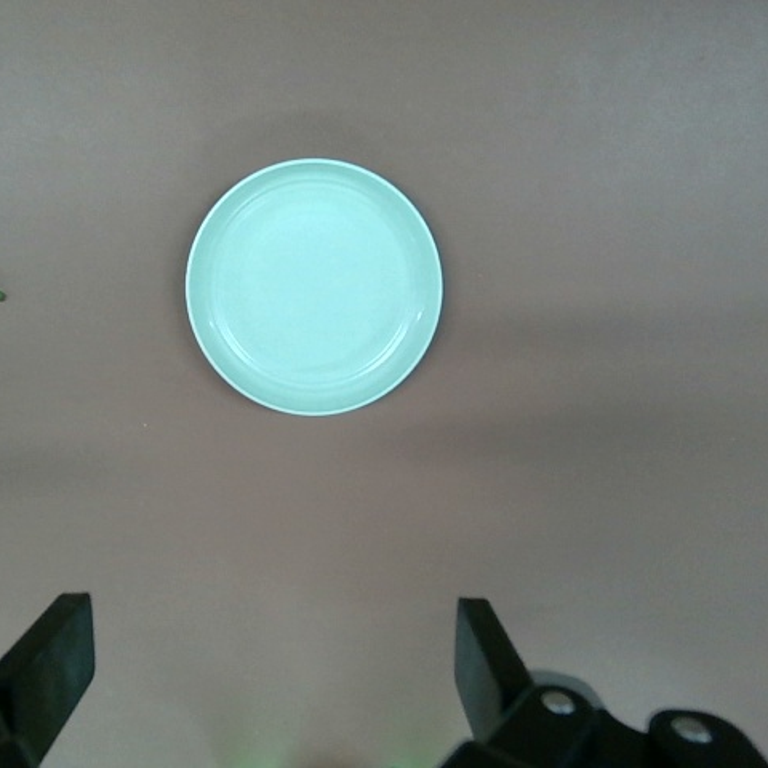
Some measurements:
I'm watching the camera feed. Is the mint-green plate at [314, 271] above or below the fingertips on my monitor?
above
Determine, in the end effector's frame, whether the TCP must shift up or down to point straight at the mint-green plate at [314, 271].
up
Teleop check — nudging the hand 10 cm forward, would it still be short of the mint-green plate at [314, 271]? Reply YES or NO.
YES
